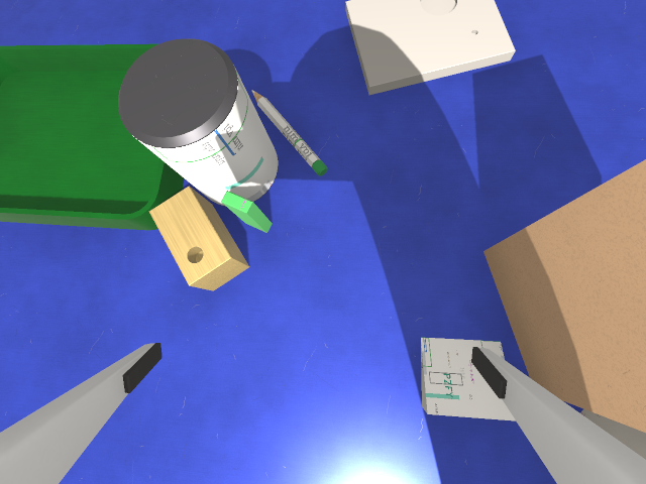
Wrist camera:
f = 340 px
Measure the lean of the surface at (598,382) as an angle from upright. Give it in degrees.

0°.

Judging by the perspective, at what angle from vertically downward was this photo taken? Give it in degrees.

15°.

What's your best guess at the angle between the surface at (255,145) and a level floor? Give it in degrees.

90°.

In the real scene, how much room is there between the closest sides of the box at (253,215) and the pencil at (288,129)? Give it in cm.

5.7 centimeters.

